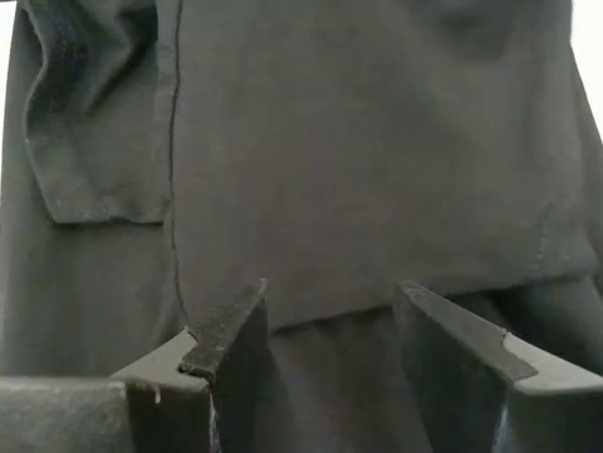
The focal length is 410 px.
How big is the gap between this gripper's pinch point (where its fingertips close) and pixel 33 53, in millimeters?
198

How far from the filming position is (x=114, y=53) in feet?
0.652

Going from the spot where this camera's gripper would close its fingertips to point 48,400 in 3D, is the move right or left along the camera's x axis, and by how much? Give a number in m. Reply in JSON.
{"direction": "left", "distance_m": 0.029}

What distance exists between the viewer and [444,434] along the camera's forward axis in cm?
7.9

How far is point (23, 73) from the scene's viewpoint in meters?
0.196

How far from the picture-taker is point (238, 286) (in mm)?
154

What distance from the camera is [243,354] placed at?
0.077 m

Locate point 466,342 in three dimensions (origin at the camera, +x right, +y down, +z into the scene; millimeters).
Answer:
(28, 20, 71)

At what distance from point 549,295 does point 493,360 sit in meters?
0.091

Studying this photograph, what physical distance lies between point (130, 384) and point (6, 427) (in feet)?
0.035

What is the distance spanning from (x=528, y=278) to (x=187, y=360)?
0.122 meters

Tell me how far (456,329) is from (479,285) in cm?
7.3

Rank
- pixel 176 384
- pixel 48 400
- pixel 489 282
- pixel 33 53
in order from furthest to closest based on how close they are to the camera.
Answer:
pixel 33 53 → pixel 489 282 → pixel 176 384 → pixel 48 400

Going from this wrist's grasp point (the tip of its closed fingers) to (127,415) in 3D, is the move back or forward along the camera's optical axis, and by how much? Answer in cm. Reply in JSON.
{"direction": "back", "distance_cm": 7.4}

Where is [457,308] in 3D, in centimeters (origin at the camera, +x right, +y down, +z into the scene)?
(3.3, 1.7, 8.7)

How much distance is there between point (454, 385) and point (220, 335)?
0.044m

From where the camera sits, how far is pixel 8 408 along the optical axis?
0.034 metres

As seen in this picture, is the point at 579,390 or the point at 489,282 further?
the point at 489,282

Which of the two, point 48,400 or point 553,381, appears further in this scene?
point 553,381

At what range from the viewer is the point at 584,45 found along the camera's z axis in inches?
7.52

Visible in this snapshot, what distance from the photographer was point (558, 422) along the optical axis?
0.163 ft

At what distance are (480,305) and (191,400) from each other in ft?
0.395

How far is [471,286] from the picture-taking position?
0.467 feet

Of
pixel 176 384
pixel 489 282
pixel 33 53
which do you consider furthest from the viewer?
pixel 33 53

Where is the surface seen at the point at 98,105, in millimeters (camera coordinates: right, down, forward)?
(-99, -59, 195)

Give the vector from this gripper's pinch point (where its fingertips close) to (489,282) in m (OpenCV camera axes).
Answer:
(0.057, 0.000, 0.032)

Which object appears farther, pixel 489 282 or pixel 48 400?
pixel 489 282
